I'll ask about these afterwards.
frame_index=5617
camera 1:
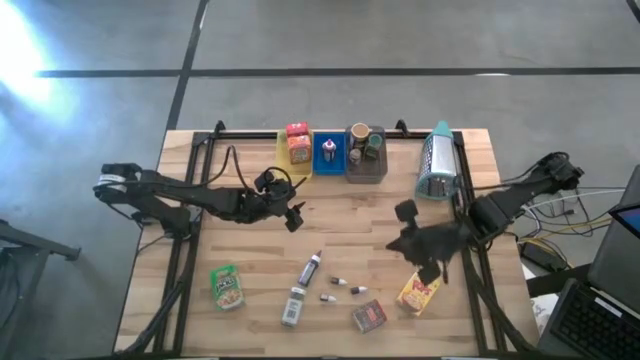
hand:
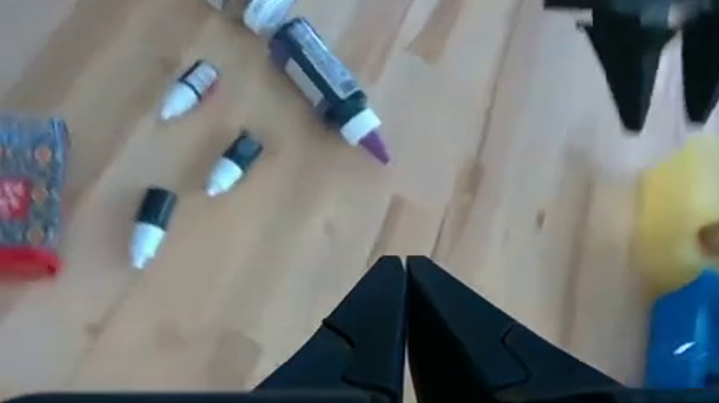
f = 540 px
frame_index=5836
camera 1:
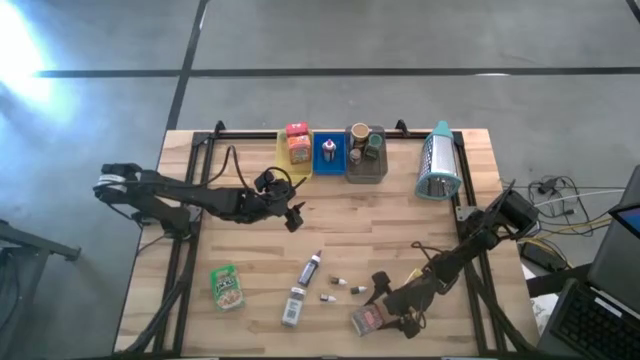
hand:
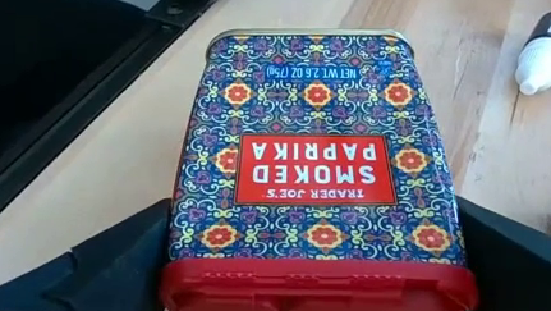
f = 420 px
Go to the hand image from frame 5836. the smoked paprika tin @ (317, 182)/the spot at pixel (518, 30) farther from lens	the spot at pixel (518, 30)
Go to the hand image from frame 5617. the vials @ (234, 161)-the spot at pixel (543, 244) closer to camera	the vials @ (234, 161)
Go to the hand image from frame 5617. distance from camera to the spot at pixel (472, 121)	456 millimeters
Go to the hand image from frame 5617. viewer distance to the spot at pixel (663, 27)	300 millimeters
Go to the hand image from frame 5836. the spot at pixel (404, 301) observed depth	82 millimeters
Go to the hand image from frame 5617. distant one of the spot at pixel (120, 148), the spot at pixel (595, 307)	the spot at pixel (595, 307)
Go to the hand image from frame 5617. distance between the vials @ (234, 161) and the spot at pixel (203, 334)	108 millimeters
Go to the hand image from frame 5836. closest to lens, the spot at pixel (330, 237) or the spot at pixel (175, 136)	the spot at pixel (330, 237)
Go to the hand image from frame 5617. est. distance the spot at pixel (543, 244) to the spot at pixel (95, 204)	331 millimeters
